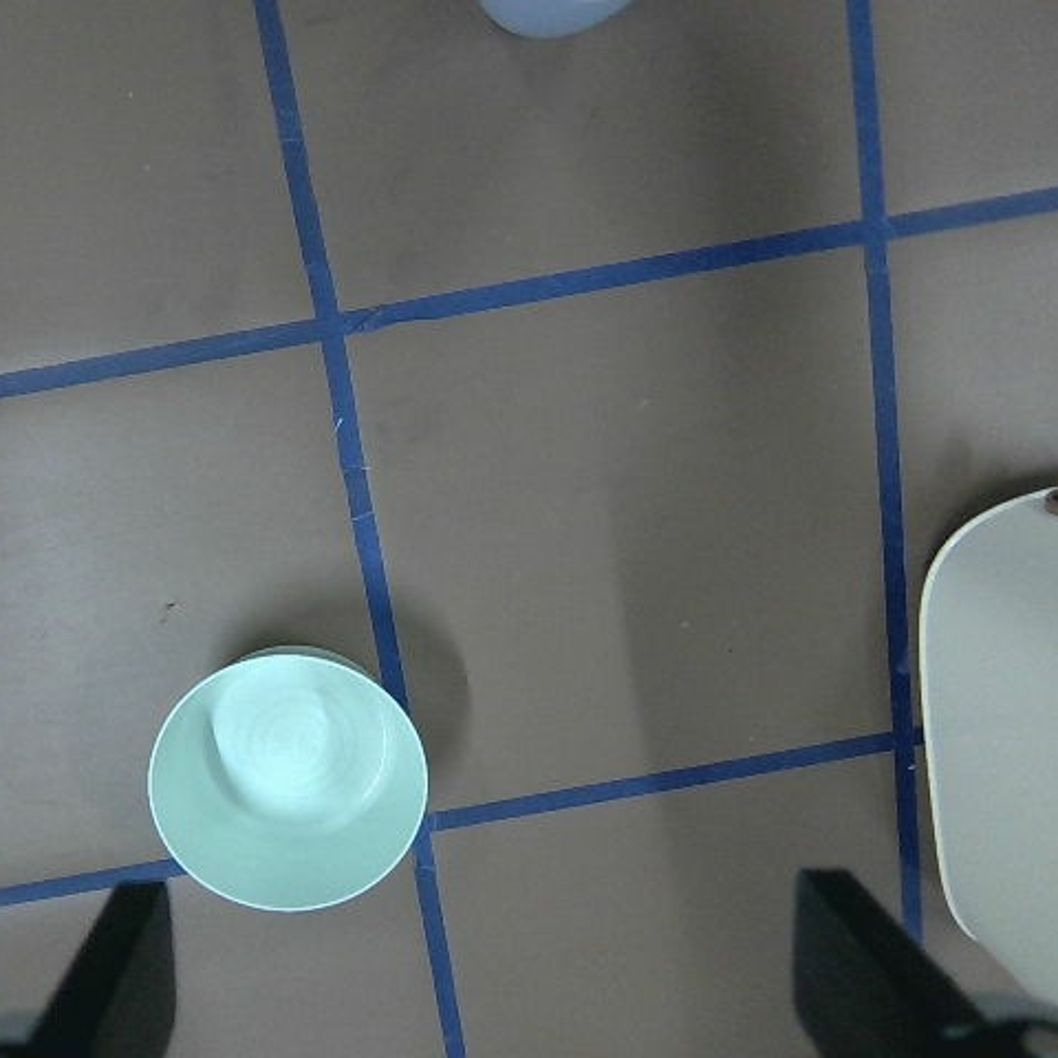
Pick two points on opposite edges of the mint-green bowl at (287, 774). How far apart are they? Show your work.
Real size ≈ 11.7 cm
Edge pixels: (193, 688), (384, 878)
Size in pixels = √((384 - 193)² + (878 - 688)²) = 269 px
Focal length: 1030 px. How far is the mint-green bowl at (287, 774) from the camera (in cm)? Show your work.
Distance from the camera = focal length · real size / size in pixels = 1030 · 11.7 / 269 = 44.8 cm
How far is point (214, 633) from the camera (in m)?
0.465
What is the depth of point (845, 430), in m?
0.453
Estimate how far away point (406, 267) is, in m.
0.430
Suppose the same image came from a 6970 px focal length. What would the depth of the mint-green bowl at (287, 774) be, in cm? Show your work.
Distance from the camera = focal length · real size / size in pixels = 6970 · 11.7 / 269 = 303.2 cm
